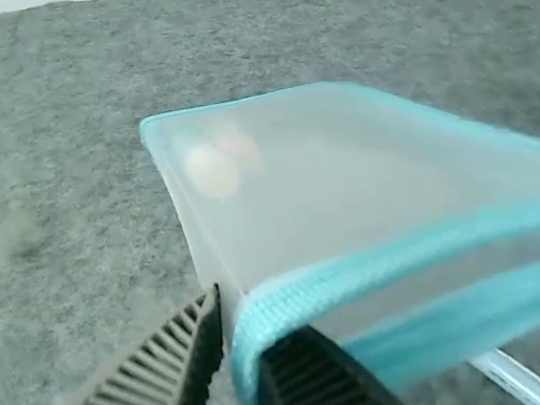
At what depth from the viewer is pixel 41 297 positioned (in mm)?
216

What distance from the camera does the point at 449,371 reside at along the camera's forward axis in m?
0.182

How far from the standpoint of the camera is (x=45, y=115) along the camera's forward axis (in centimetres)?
28.3

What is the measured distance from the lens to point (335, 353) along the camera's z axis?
0.095m

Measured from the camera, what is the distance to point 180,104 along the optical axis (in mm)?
278

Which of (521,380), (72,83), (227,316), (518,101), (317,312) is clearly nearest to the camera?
(317,312)

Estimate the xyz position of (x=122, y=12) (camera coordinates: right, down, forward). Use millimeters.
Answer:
(-102, -131, 335)

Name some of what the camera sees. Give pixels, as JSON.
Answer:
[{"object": "pouch", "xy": [360, 201]}]

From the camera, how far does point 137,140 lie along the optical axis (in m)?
0.265

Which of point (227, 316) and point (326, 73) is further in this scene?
point (326, 73)

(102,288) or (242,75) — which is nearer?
(102,288)

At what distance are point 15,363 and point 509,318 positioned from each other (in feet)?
0.629

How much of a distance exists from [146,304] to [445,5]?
252 mm

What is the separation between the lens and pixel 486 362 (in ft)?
0.595

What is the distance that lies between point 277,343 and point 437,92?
8.13 inches

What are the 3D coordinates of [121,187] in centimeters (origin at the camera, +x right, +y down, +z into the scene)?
(-7.7, -0.8, 24.7)

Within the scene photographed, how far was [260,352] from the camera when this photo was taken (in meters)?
0.098
